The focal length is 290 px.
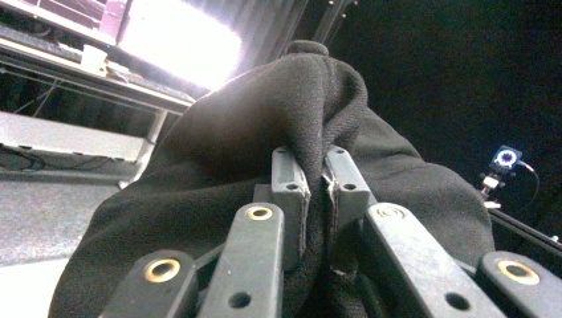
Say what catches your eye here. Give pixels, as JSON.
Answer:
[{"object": "hat", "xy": [265, 133]}]

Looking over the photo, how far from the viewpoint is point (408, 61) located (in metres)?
1.472

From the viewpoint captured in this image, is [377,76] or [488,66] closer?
[488,66]

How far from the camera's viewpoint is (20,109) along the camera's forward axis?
1.454 metres

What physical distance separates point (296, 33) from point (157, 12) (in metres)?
0.990

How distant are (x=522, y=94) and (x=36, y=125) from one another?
7.075 feet

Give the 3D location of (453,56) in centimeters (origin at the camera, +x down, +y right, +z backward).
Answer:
(-48.6, 81.4, -134.5)

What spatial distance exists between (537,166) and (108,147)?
79.64 inches

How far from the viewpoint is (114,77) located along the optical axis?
1.096 m

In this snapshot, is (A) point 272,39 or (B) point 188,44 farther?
(A) point 272,39

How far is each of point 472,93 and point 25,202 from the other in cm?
213.1

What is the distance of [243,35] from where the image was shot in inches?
75.40

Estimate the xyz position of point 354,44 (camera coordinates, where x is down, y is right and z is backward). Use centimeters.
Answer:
(-67.7, 43.2, -168.8)

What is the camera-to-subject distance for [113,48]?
1.395 metres

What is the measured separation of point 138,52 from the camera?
1432mm

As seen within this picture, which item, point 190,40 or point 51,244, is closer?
point 51,244

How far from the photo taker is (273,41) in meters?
2.089

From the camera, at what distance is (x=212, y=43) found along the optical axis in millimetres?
1626
